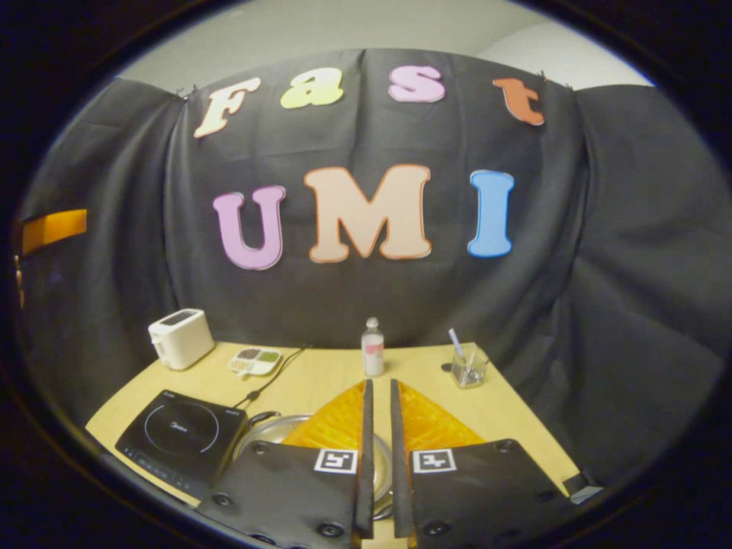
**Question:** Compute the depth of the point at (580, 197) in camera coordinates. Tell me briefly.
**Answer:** The point at (580, 197) sits about 54.2 cm away.

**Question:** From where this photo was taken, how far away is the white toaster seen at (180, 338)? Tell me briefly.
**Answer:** Maybe 55.5 cm.

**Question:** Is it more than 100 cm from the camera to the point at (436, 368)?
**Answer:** no

